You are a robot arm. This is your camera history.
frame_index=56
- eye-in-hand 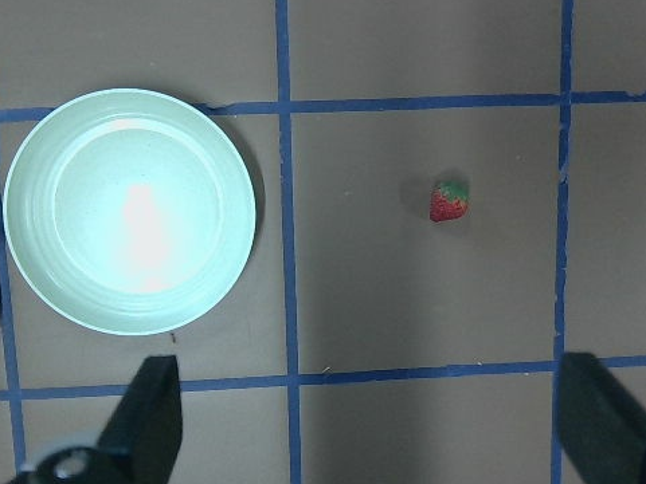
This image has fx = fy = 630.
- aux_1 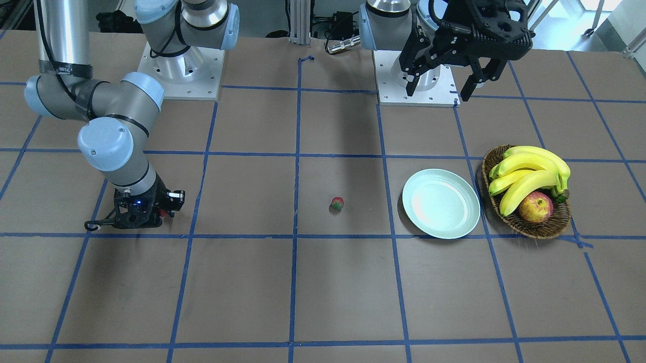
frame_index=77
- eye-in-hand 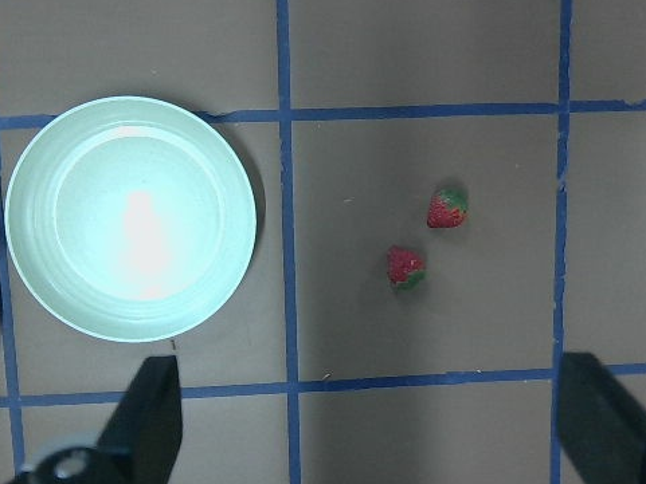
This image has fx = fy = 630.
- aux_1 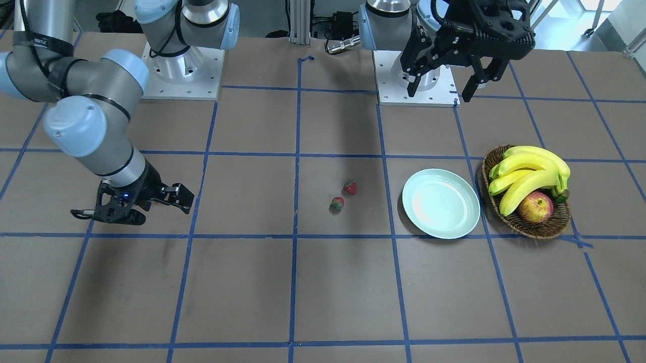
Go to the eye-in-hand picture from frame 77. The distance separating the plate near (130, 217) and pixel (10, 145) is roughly 4 in.
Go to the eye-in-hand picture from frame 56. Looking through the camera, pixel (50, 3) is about 19 in away.
